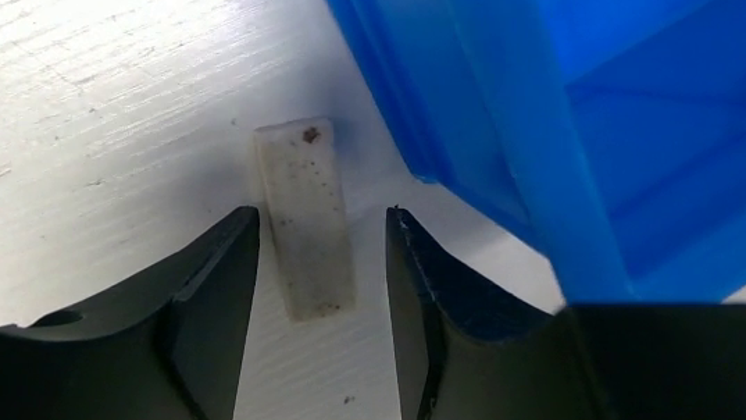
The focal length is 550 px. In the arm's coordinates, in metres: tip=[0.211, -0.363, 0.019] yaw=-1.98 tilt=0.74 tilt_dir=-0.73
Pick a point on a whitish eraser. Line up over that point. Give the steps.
Whitish eraser: pixel (296, 150)
Going straight down, the gripper lands at: (320, 218)
Offset right in the image ≈ -0.007 m
Offset up in the image ≈ 0.020 m
Image right, in the arm's axes = (cos(yaw), sin(yaw)) = (cos(-1.98), sin(-1.98)) = (-0.398, -0.917)
Image up, in the arm's axes = (-sin(yaw), cos(yaw)) = (0.917, -0.398)
Move = offset right × image right + offset up × image up = -0.007 × (-0.398, -0.917) + 0.020 × (0.917, -0.398) = (0.021, -0.002) m
Target = tip + move = (0.211, -0.363) + (0.021, -0.002) = (0.232, -0.365) m
Distance to move = √(0.021² + (-0.002)²) = 0.021 m
Lined up before moving (within 0.02 m)? 0.021 ≥ 0.02, so no
